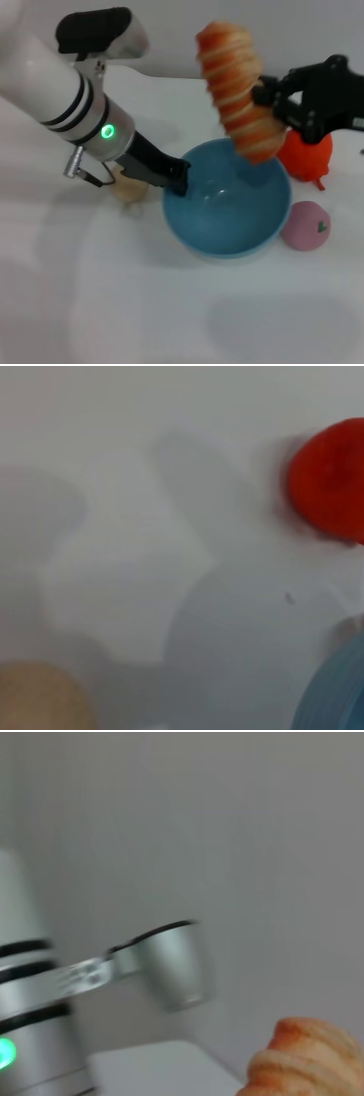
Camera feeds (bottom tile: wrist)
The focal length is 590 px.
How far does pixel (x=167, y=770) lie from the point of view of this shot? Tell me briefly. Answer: 75.0 centimeters.
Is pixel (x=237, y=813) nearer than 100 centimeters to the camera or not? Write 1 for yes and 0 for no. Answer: 1
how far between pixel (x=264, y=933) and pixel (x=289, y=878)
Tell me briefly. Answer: Estimated: 7.6 centimeters.
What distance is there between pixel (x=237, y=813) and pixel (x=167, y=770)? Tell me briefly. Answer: Approximately 13.6 centimeters.
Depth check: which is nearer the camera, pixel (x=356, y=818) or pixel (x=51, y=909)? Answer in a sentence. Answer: Pixel (x=356, y=818) is closer.
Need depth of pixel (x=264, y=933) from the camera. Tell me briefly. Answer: 65.6 centimeters, roughly.
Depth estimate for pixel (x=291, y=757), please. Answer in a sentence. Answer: That's 58.9 centimeters.
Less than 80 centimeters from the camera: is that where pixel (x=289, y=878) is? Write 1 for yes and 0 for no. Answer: 1
